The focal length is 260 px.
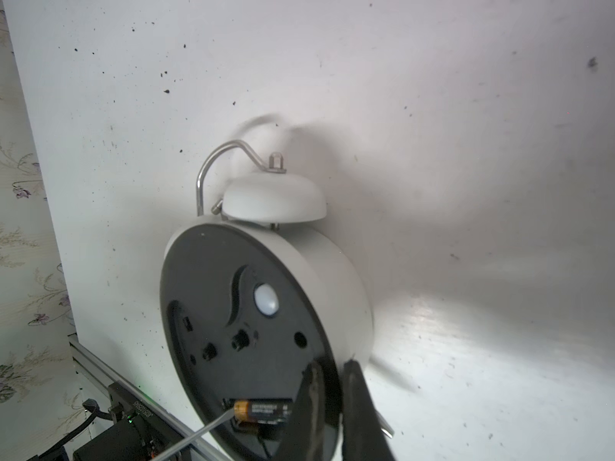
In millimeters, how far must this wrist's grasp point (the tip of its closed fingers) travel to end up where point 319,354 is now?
15

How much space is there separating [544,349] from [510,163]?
68 mm

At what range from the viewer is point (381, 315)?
131 mm

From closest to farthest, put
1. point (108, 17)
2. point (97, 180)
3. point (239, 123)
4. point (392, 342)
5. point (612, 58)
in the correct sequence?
point (612, 58), point (392, 342), point (239, 123), point (108, 17), point (97, 180)

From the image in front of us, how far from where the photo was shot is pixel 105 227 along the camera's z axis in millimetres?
330

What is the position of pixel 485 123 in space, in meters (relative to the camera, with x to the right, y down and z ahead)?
(0.067, -0.037, 0.092)

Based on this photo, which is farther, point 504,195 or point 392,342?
point 392,342

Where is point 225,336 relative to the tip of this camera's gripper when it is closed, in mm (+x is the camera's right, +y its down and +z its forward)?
(-44, -6, 24)

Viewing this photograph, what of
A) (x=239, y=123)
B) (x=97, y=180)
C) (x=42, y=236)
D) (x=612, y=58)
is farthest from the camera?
(x=42, y=236)

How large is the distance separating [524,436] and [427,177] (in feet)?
0.360

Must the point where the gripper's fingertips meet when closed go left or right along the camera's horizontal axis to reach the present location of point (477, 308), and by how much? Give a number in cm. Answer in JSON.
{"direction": "right", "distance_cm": 6.4}

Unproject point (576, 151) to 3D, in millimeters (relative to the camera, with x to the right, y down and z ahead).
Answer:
(89, -25, 78)

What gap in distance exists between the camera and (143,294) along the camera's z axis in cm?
30.0

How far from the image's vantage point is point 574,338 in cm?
8.7

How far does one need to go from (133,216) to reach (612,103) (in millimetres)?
343

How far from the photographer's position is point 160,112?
0.714ft

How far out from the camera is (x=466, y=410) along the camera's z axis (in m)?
0.114

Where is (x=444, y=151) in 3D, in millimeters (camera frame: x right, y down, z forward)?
(56, -30, 101)

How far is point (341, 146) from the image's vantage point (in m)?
0.128

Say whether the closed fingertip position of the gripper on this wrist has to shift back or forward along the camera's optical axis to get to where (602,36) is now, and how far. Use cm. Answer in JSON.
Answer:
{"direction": "back", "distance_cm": 2.4}

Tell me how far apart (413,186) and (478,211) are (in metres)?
0.027

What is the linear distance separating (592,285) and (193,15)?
0.810ft

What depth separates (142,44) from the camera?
0.708 feet

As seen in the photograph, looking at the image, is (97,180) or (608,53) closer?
(608,53)

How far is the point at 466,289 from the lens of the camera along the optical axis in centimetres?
10.5

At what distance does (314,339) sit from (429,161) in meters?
0.080

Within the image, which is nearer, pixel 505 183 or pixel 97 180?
pixel 505 183
